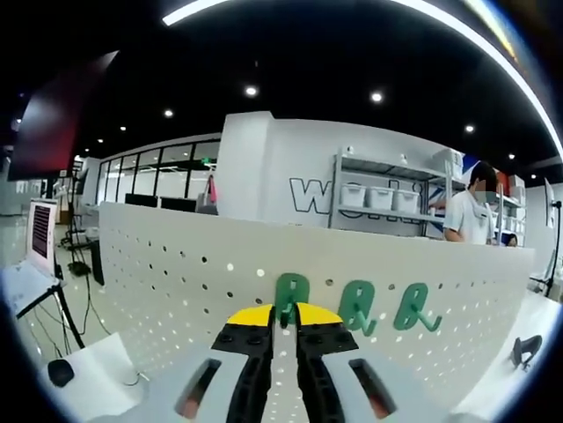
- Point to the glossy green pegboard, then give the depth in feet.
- I don't see any glossy green pegboard in this image.
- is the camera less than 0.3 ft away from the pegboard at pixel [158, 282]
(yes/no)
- No.
